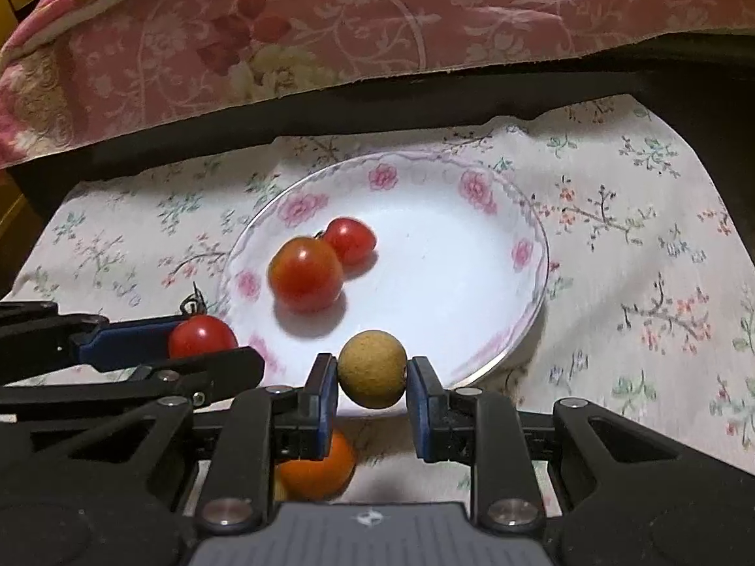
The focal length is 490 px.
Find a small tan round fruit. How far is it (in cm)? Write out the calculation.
Location: (371, 371)
Endpoints: (372, 330), (372, 409)
Size in pixels = 409 - 330 = 79 px
Real size ≈ 2.4 cm
Depth = focal length · real size / size in pixels = 490 · 2.4 / 79 = 14.9 cm
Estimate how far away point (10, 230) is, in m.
0.756
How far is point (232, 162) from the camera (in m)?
0.412
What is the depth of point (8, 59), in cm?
39.6
